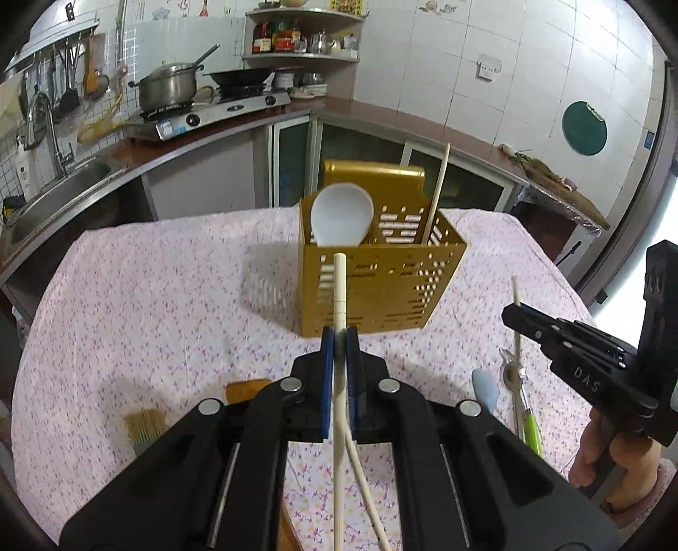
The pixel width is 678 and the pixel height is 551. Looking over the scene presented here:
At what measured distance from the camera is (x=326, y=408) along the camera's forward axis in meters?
0.072

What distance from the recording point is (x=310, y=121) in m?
1.211

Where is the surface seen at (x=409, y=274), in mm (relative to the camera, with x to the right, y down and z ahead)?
(65, 4, 237)

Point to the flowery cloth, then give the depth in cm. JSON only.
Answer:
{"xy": [148, 297], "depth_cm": 28.0}

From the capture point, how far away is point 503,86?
1.025 meters

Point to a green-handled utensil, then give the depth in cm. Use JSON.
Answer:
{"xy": [530, 432], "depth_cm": 20.1}

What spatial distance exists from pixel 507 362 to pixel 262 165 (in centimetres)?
120.3

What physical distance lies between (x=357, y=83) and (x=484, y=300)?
173.3cm

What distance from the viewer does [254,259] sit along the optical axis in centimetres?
35.8

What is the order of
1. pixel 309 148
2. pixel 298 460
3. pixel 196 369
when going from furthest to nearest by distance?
pixel 309 148 > pixel 196 369 > pixel 298 460

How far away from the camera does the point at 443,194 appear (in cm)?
115.4

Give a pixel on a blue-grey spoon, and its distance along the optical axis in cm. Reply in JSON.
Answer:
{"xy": [485, 388], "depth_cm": 24.9}

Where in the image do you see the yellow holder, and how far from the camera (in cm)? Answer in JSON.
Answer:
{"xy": [382, 288], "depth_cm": 24.4}

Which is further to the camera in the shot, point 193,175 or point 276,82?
point 276,82

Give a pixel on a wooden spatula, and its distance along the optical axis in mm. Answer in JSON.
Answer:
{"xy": [248, 388], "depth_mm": 227}

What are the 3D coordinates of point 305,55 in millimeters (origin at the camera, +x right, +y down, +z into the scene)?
(-195, -1269, 1151)

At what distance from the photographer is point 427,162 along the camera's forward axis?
1081mm

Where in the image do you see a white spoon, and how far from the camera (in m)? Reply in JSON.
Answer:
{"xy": [342, 221], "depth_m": 0.257}

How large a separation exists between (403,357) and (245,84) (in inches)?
50.42

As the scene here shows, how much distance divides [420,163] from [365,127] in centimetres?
31.6

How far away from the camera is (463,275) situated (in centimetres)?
38.6

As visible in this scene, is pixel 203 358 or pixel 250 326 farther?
pixel 250 326

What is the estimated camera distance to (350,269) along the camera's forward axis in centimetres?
21.9
